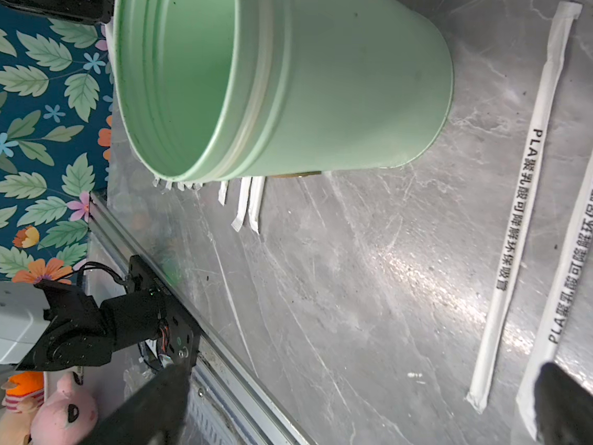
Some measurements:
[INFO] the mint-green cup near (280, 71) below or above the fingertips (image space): above
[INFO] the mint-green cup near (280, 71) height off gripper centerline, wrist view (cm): up 6.6
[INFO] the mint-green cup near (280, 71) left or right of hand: left
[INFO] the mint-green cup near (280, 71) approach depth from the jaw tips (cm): 6.1
